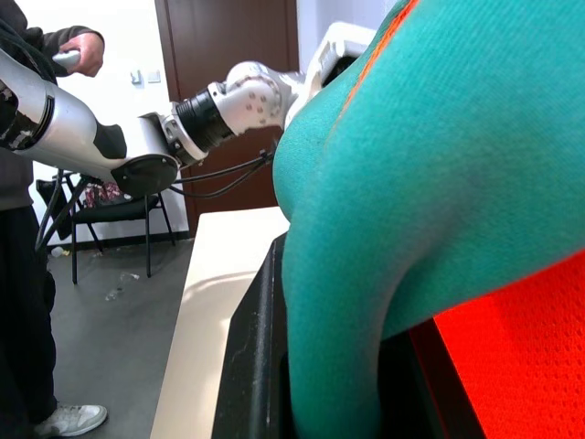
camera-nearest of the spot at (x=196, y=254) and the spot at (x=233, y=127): the spot at (x=233, y=127)
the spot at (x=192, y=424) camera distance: 29cm
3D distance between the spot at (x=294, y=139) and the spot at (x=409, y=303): 5cm
